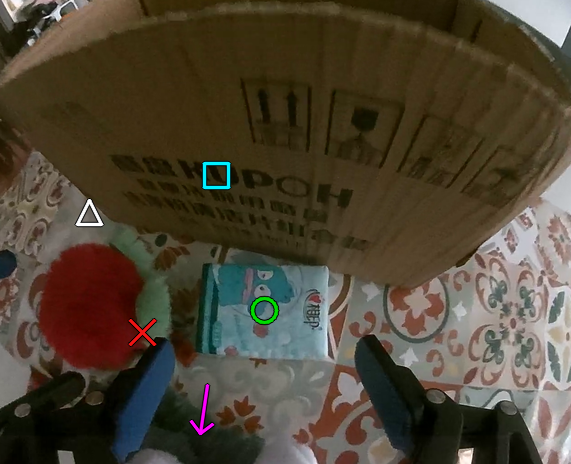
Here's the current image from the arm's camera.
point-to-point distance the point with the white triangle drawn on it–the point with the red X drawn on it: 6 in
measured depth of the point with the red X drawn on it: 5 in
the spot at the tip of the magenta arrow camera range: 5 in
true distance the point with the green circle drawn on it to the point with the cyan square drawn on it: 3 in
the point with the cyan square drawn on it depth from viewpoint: 4 in
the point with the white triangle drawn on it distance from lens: 8 in
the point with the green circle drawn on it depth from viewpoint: 6 in
